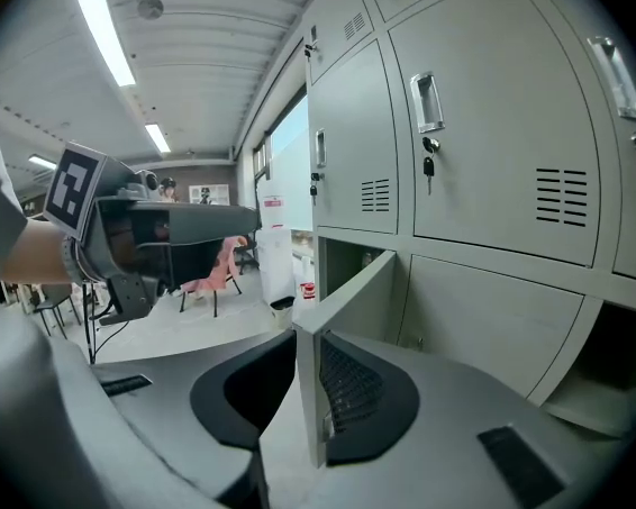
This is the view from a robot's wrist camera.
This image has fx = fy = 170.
<question>Tell me the distance from the viewpoint to pixel [446, 144].</question>
<answer>About 18 centimetres</answer>
<question>Estimate depth: pixel [357, 103].</question>
<answer>About 28 centimetres</answer>
<question>I need to know if pixel [312, 118] is closer than 90 centimetres to the camera. Answer yes or no.</question>
<answer>Yes</answer>
<question>What depth would a depth sensor at the camera report for pixel [211, 116]?</question>
<answer>About 210 centimetres</answer>
<question>Of pixel [196, 309] and pixel [296, 193], which has the smaller depth?</question>
<answer>Pixel [196, 309]</answer>
<question>What's the z-distance of pixel [264, 125] from the camera?</question>
<answer>About 236 centimetres</answer>
